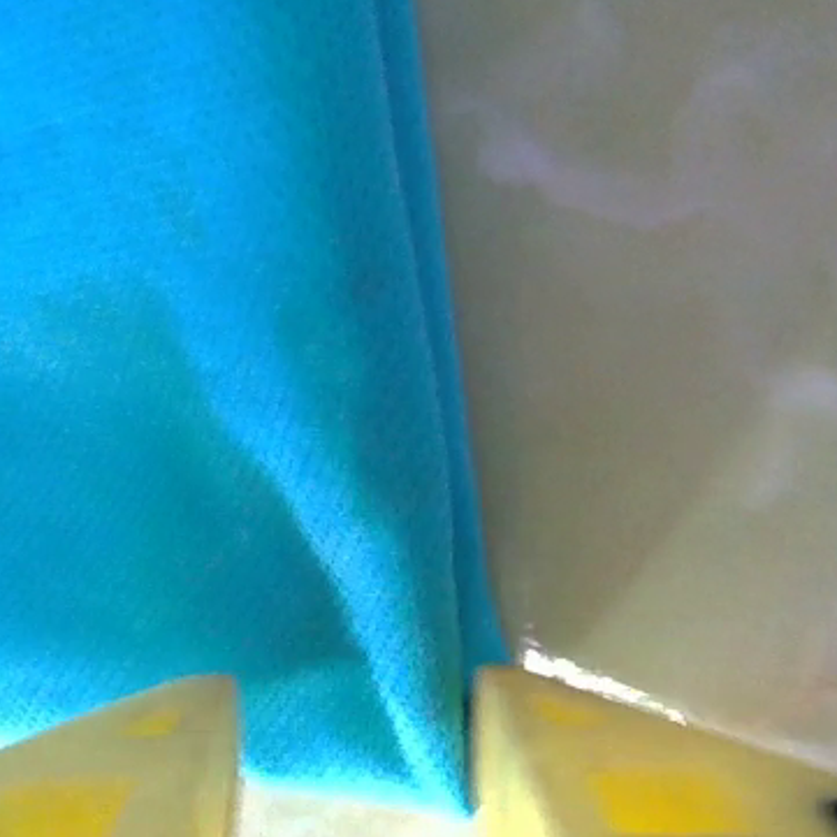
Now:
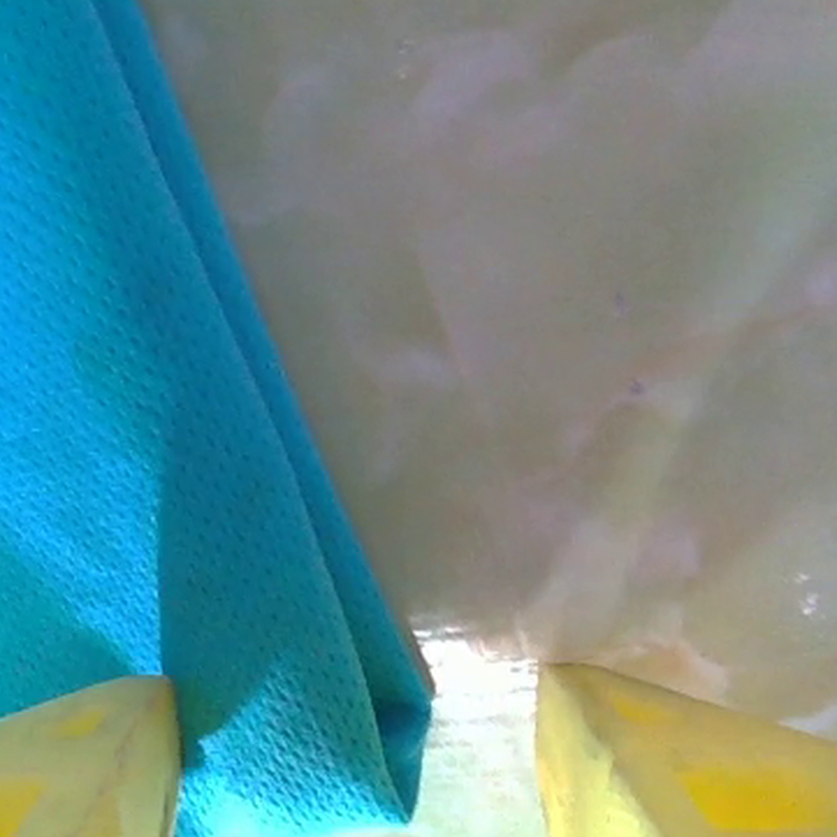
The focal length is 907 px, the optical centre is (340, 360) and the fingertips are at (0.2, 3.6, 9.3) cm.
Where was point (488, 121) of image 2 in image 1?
out of view
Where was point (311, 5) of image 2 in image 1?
out of view
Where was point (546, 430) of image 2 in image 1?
out of view
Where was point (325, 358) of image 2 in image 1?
[711, 369]
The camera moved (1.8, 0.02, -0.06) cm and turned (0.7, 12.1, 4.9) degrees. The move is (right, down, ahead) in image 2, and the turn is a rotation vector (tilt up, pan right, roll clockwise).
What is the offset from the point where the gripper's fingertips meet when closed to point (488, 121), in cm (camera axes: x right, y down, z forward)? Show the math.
Match in image 1: out of view, so can't triangulate
Depth ≈ 8.3 cm
Right of the camera = (x - centre x) × depth / focal length = (488 - 340) × 8.3 / 907 = 1.4 cm
Down from the camera = (y - centre y) × depth / focal length = (121 - 360) × 8.3 / 907 = -2.2 cm
Offset = (right, down, depth) - fingertips = (1.4, -2.2, 8.3) - (0.2, 3.6, 9.3) = (1.2, -5.8, -1.0) cm
Would the fingertips close on that exact spot? no
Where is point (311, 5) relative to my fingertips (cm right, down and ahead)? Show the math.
Match in image 1: out of view, so can't triangulate
Depth ≈ 8.3 cm
Right of the camera = (x - centre x) × depth / focal length = (311 - 340) × 8.3 / 907 = -0.3 cm
Down from the camera = (y - centre y) × depth / focal length = (5 - 360) × 8.3 / 907 = -3.2 cm
Offset = (right, down, depth) - fingertips = (-0.3, -3.2, 8.3) - (0.2, 3.6, 9.3) = (-0.5, -6.8, -1.0) cm
Would the fingertips close on that exact spot? no
